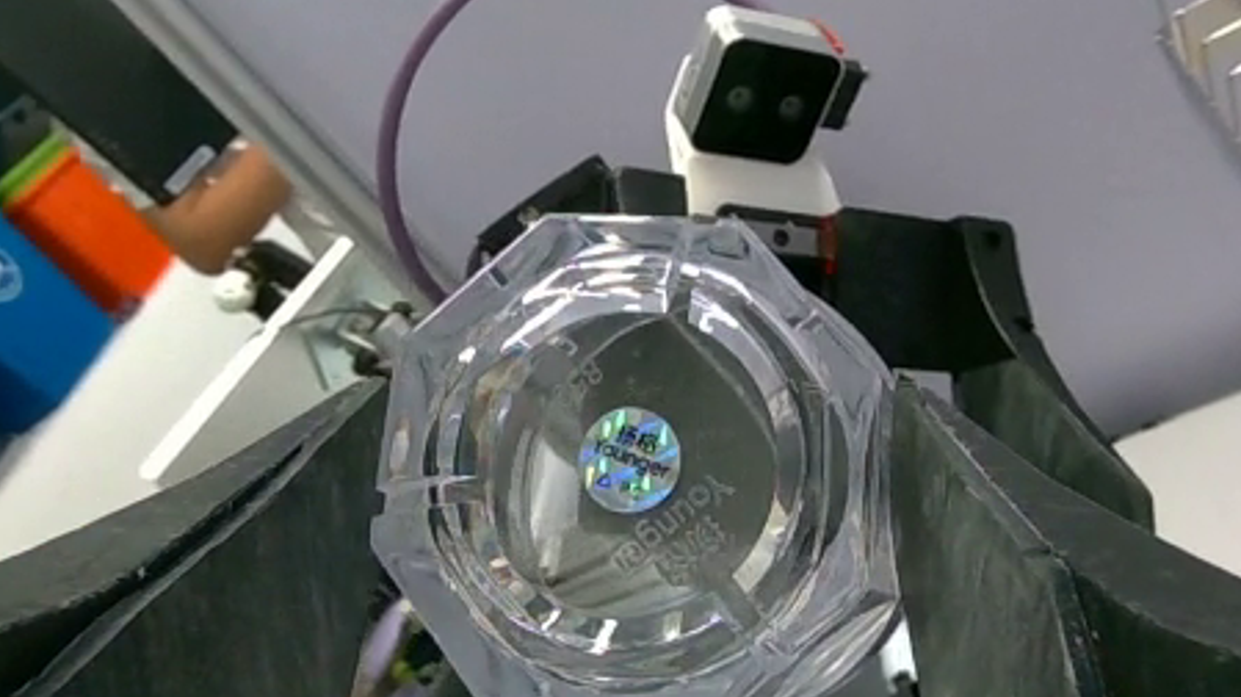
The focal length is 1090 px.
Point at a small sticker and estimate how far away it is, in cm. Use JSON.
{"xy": [631, 454], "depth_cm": 14.1}
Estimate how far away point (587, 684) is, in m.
0.135
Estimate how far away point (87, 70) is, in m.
0.764
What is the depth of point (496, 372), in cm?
13.9
